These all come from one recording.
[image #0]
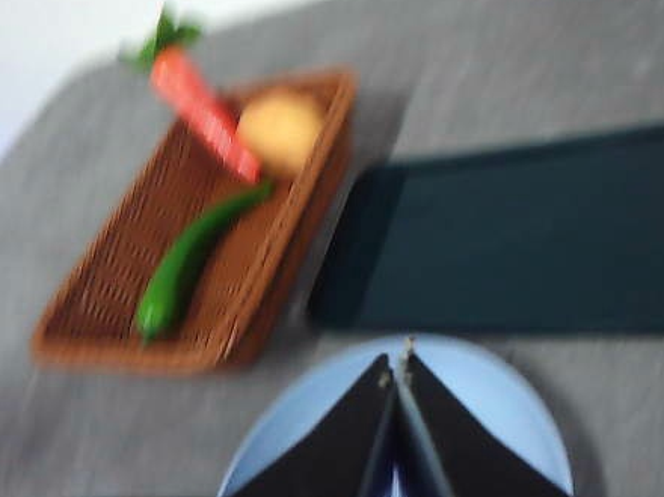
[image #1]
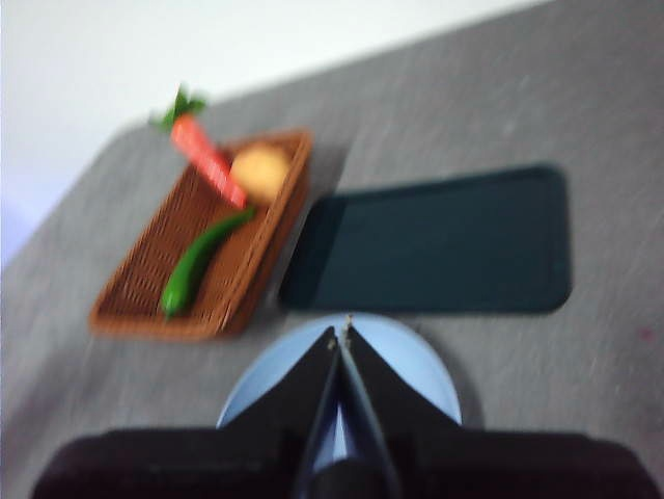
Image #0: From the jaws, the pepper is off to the left as seen in the photo.
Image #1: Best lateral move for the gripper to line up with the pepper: left.
